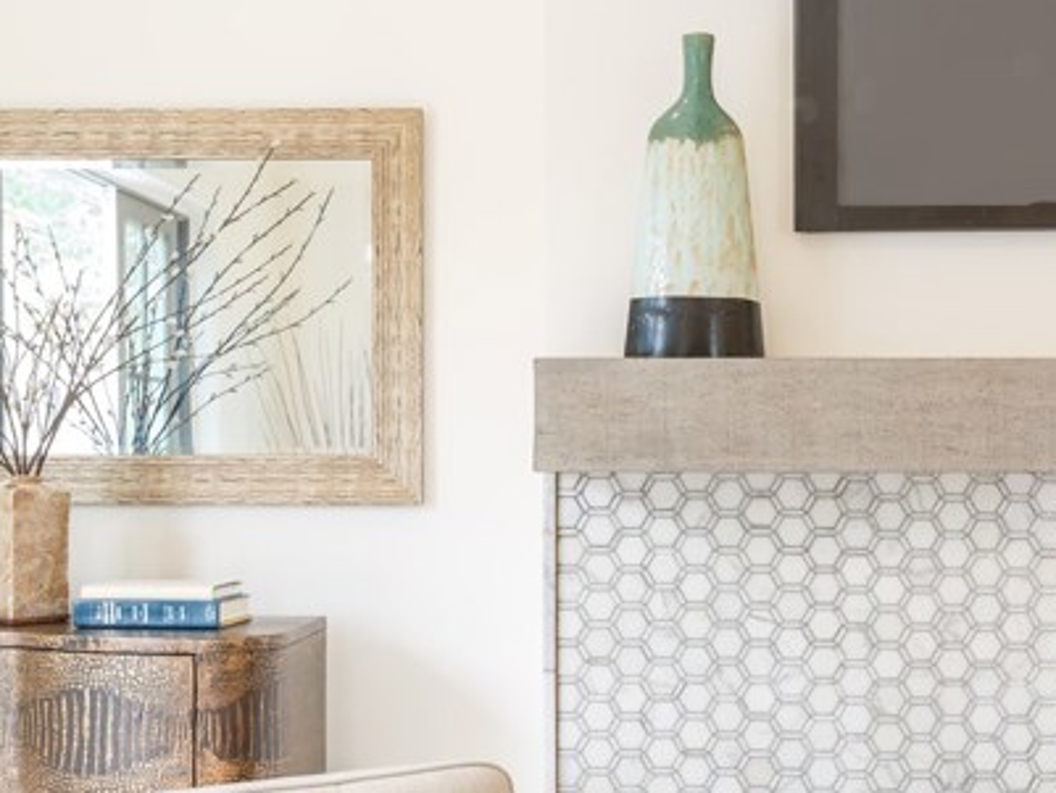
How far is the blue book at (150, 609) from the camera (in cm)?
224.6
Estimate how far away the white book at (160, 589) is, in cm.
225.4
